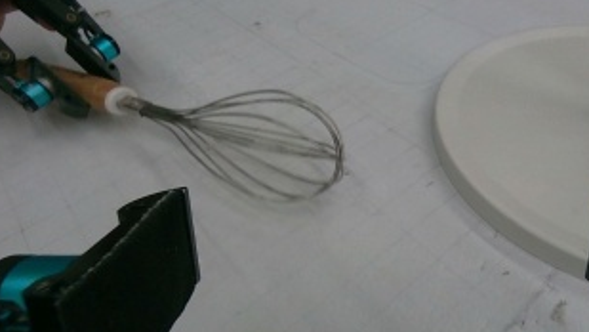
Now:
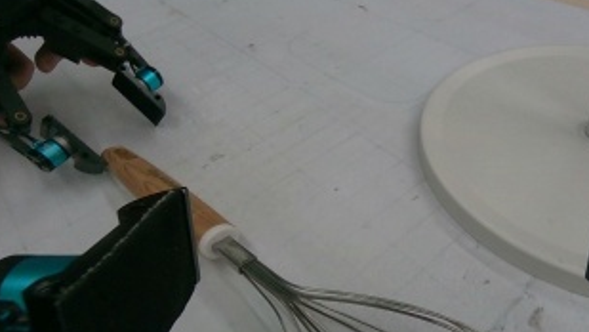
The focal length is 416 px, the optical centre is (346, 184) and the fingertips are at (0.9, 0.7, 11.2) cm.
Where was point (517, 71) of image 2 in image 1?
[537, 52]
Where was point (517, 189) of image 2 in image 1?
[538, 176]
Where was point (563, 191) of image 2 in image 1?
[586, 179]
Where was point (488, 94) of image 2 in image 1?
[507, 75]
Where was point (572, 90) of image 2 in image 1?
out of view
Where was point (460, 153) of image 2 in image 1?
[477, 137]
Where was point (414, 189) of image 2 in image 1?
[429, 175]
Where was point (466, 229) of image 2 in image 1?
[483, 218]
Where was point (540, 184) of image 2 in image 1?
[562, 170]
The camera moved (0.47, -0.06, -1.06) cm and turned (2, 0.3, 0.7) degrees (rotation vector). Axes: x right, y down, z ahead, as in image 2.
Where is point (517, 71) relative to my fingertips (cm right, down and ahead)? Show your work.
Match in image 1: (537, 52)
Lens distortion: small
With the camera's turn undone = (537, 52) rotated by (-2, -0.3, -0.7) degrees = (531, 66)
Parallax in x = 531 - 517 = 14 px
Pixels from centre = 531 - 346 = 185 px
Depth = (focal length × move right - pixels from centre × move ahead) / parallax = (416 × 0.47 - 185 × (-1.06)) / 14 = (195.52 - (-196.1)) / 14 = 391.62 / 14 = 28.0 cm
Right of the camera = (x - centre x) × depth / focal length = (517 - 346) × 28.0 / 416 = 11.5 cm
Down from the camera = (y - centre y) × depth / focal length = (71 - 184) × 28.0 / 416 = -7.6 cm
Offset = (right, down, depth) - fingertips = (11.5, -7.6, 28.0) - (0.9, 0.7, 11.2) = (10.6, -8.3, 16.8) cm
Between the fingers? no
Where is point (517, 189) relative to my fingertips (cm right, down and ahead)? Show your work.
Match in image 1: (538, 176)
Lens distortion: small
With the camera's turn undone = (538, 176) rotated by (-2, -0.3, -0.7) degrees = (535, 188)
Parallax in x = 535 - 517 = 18 px
Pixels from centre = 535 - 346 = 189 px
Depth = (focal length × move right - pixels from centre × move ahead) / parallax = (416 × 0.47 - 189 × (-1.06)) / 18 = (195.52 - (-200.34)) / 18 = 395.86 / 18 = 22.0 cm
Right of the camera = (x - centre x) × depth / focal length = (517 - 346) × 22.0 / 416 = 9.0 cm
Down from the camera = (y - centre y) × depth / focal length = (189 - 184) × 22.0 / 416 = 0.3 cm
Offset = (right, down, depth) - fingertips = (9.0, 0.3, 22.0) - (0.9, 0.7, 11.2) = (8.1, -0.4, 10.8) cm
Between the fingers? no
